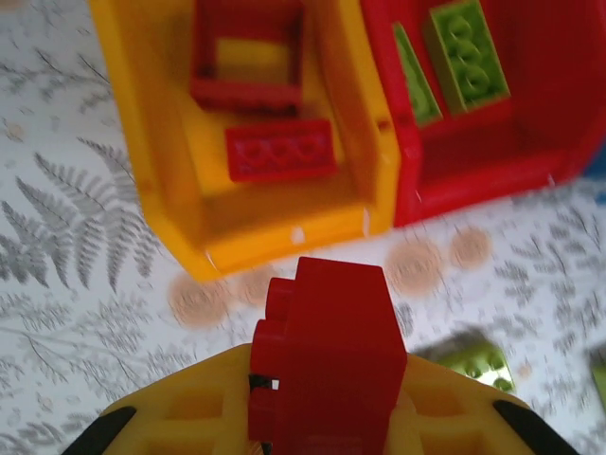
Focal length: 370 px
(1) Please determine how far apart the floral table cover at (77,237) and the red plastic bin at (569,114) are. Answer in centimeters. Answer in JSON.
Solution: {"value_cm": 31.3}
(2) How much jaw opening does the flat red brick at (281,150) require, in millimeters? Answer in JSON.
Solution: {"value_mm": 35}
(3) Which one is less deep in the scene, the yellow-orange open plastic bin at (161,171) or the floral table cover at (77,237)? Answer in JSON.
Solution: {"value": "yellow-orange open plastic bin"}
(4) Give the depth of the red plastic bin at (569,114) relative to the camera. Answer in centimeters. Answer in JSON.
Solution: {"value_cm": 21.2}
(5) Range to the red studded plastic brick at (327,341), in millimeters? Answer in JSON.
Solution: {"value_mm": 56}
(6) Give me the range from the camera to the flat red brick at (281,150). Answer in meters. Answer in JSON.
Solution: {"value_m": 0.223}
